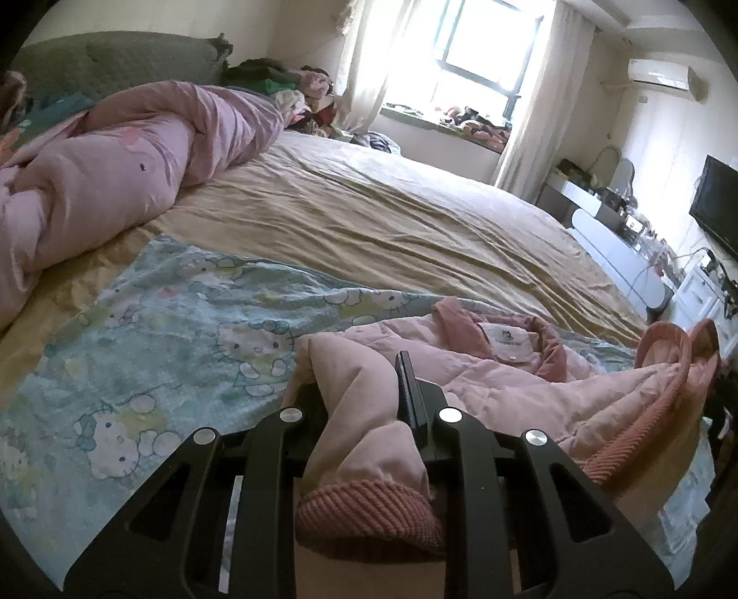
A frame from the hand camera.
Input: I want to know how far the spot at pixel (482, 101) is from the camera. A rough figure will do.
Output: 241 centimeters
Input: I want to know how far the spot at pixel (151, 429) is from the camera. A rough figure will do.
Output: 19 centimeters
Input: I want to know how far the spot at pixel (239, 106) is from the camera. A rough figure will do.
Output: 62 centimeters
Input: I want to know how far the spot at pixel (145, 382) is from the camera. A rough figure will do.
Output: 23 centimeters
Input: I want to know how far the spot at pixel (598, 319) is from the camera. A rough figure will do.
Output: 55 centimeters
